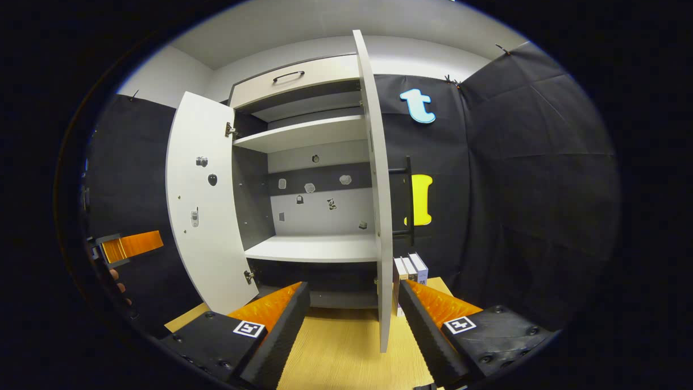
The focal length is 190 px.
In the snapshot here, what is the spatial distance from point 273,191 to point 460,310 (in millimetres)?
824

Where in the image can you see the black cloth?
[531, 180]

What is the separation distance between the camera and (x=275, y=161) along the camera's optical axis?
77.8 centimetres

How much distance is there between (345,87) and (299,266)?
34.73 inches

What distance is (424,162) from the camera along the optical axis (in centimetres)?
88.6

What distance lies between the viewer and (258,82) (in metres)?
0.50

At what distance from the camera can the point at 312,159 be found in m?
0.75

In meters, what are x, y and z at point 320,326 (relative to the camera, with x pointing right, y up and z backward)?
(-0.098, -0.529, -0.487)

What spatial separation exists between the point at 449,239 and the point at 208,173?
116.7 cm

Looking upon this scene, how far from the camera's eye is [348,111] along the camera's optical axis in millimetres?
742

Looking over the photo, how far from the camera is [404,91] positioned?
893mm

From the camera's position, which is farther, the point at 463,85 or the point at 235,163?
the point at 463,85

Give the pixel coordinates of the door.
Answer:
[375,186]

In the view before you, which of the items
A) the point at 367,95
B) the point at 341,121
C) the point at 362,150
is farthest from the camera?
the point at 362,150

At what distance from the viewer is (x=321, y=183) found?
29.59 inches

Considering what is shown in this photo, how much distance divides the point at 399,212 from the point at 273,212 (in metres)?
0.62

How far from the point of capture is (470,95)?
2.468 feet

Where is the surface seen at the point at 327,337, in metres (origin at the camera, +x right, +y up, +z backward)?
(-0.067, -0.532, -0.420)
